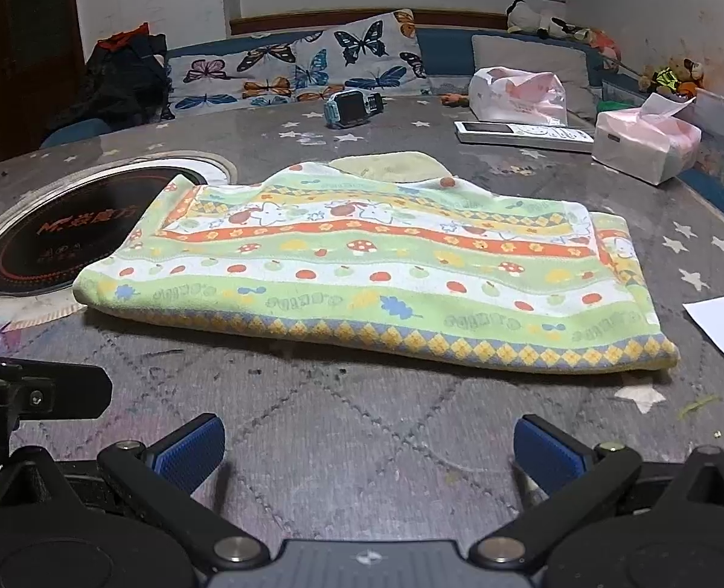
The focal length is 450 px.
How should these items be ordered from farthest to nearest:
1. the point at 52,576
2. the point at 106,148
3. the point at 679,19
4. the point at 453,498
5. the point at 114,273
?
the point at 679,19 > the point at 106,148 > the point at 114,273 > the point at 453,498 > the point at 52,576

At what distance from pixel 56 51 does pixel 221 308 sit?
8.483ft

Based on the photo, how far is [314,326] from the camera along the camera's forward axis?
19.3 centimetres

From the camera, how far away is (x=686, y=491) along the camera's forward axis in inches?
2.29

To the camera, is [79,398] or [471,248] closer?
[79,398]

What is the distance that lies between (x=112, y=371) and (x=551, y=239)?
0.826ft

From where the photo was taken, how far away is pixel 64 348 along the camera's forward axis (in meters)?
0.21

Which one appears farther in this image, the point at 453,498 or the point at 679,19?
the point at 679,19

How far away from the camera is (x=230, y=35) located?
1940 mm

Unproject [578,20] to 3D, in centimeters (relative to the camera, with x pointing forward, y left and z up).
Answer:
(221.2, -134.8, 173.9)

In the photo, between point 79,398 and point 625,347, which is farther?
point 625,347

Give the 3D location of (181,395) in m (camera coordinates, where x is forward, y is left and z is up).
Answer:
(0.185, 0.080, -0.044)

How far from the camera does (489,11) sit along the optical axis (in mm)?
2244

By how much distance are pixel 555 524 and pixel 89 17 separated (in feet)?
8.39

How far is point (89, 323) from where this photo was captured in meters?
0.23

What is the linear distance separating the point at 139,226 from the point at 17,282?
0.13 metres

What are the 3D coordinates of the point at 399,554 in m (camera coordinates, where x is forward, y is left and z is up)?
(0.055, -0.005, -0.036)

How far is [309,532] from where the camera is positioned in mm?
135

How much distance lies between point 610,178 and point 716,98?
1.41 m

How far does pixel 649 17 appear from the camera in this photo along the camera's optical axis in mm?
1587

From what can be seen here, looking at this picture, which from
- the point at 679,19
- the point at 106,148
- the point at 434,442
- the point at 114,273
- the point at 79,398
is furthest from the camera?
the point at 679,19

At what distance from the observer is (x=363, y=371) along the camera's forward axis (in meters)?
0.19

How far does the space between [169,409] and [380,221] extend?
15.0 cm
